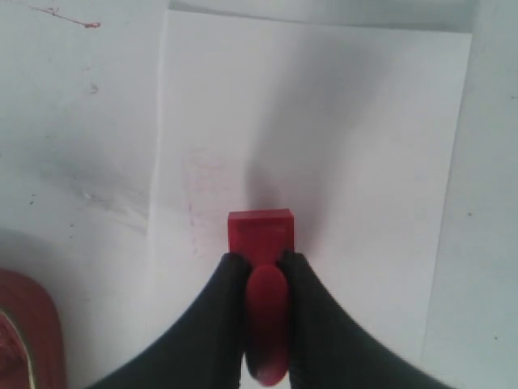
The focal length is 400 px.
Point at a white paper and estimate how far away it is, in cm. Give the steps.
Location: (326, 123)
Edges: (158, 169), (443, 199)
Apparent size = √((443 - 158)² + (199 - 169)²) = 287 px
Actual size ≈ 10.7 cm
Depth = focal length · actual size / apparent size = 400 · 10.7 / 287 = 14.9 cm
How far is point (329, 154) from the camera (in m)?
0.148
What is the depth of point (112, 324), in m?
0.153
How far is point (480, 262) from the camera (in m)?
0.152
